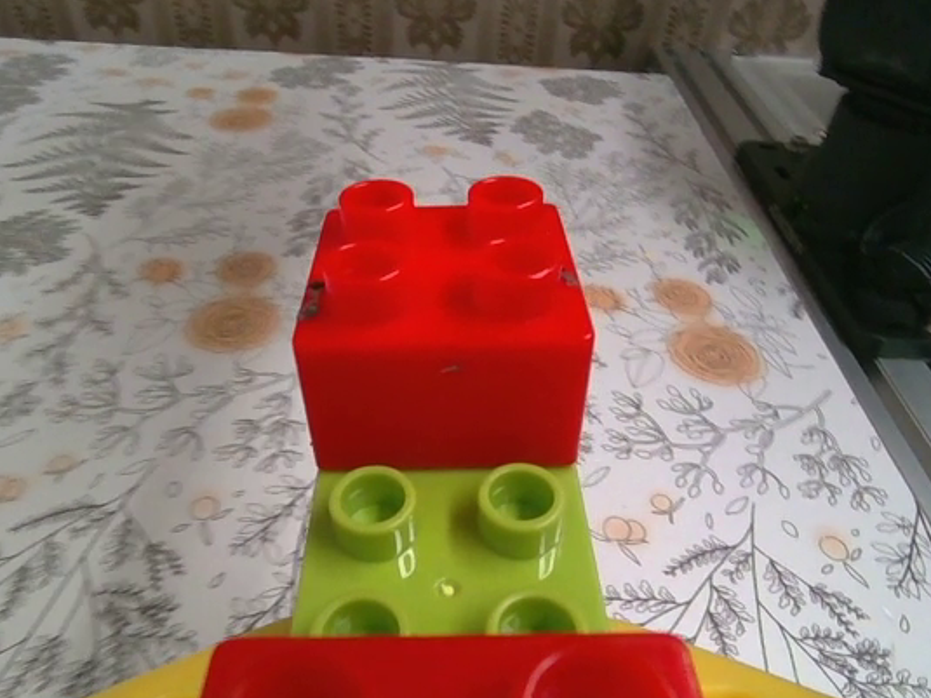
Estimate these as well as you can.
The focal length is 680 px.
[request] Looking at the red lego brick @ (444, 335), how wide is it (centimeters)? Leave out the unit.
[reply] 3.2
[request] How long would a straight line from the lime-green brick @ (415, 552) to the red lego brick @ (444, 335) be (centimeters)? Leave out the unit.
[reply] 2.5
